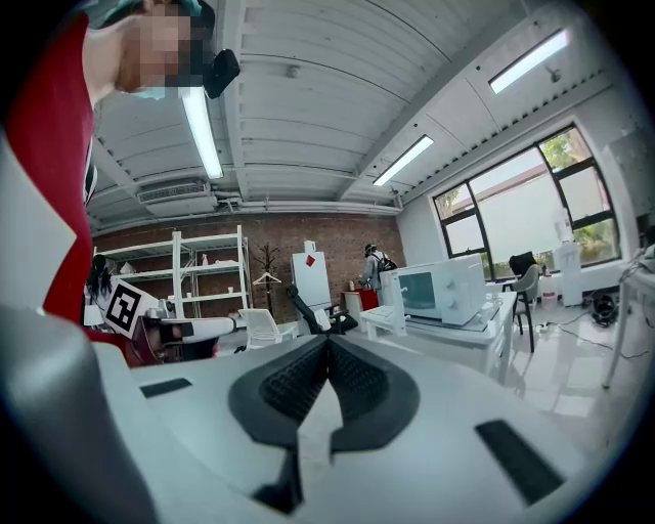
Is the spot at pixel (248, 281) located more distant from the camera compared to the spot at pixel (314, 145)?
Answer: yes
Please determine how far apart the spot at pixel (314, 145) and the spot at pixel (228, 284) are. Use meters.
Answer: 2.63 m
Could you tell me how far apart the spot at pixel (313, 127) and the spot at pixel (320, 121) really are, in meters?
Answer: 0.12 m
